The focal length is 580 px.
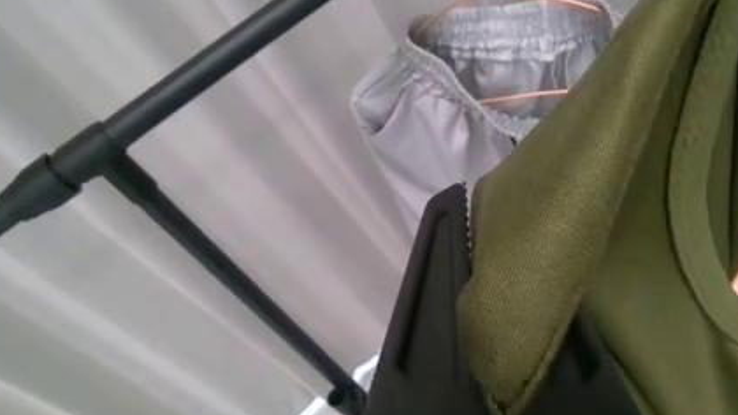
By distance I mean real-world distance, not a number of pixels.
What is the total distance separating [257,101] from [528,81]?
2.360 ft

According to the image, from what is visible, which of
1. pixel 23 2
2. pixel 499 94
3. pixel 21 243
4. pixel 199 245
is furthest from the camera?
pixel 21 243

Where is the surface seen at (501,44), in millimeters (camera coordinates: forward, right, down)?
(551, 131, -159)

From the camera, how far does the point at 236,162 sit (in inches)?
47.90

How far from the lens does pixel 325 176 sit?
131.2cm

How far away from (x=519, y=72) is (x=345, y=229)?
87.7 centimetres

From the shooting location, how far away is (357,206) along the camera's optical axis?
1.380 meters

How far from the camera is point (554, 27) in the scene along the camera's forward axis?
0.521m

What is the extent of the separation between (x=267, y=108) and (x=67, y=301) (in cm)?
56.6

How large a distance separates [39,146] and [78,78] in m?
0.137

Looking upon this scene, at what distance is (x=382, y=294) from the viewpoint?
153.0 cm

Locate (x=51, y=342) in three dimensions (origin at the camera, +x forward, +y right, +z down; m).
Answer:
(1.230, -0.650, 0.279)

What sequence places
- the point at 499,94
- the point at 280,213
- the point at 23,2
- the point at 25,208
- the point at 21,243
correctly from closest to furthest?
the point at 25,208
the point at 499,94
the point at 23,2
the point at 21,243
the point at 280,213

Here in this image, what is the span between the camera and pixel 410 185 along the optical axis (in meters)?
0.712

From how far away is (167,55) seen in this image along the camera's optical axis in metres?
1.058

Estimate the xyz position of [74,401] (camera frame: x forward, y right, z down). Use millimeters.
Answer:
(1296, -640, 427)

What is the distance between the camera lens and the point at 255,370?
4.866ft

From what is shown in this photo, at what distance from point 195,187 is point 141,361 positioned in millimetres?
443

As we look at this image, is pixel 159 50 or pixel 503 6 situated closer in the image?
pixel 503 6

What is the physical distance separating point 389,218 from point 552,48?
0.917 meters

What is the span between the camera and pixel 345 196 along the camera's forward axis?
53.32 inches

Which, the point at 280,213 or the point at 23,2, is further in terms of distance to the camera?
the point at 280,213

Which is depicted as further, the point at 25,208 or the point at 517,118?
the point at 517,118
